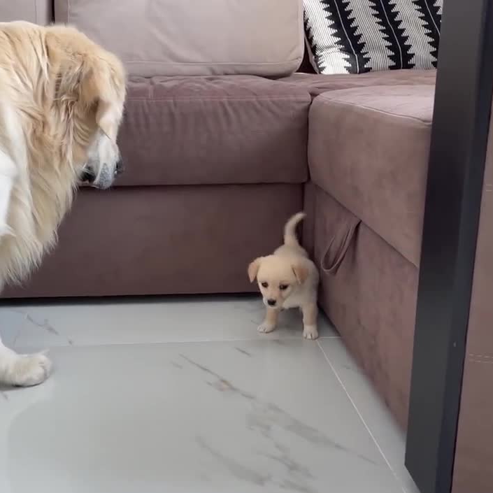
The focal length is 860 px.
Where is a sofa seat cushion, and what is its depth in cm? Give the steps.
Location: (214, 131)
Endpoints: (119, 133), (307, 129)
Span in the image = √((307 - 119)² + (133 - 129)²) = 188 px
Physical span ≈ 38.0 cm
Distance = focal length · physical span / span in the image = 860 · 38.0 / 188 = 173.8 cm
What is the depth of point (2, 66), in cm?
147.3
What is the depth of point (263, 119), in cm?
174.2
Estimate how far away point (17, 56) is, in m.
1.50
